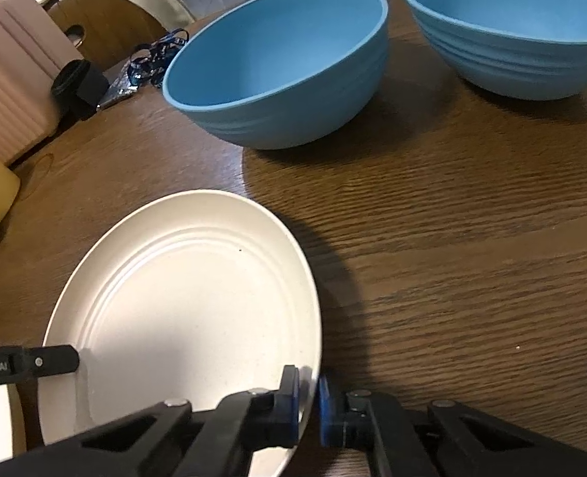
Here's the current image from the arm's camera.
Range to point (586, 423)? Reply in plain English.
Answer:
I'd say 0.120 meters.
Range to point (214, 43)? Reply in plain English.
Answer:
I'd say 0.274 meters.
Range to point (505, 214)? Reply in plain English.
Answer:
I'd say 0.187 meters.
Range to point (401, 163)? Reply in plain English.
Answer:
I'd say 0.228 meters.
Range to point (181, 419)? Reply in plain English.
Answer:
I'd say 0.079 meters.
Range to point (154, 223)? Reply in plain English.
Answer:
I'd say 0.225 meters.
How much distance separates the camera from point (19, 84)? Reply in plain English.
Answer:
It's roughly 0.393 meters from the lens.
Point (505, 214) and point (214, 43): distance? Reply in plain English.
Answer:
Roughly 0.242 meters.
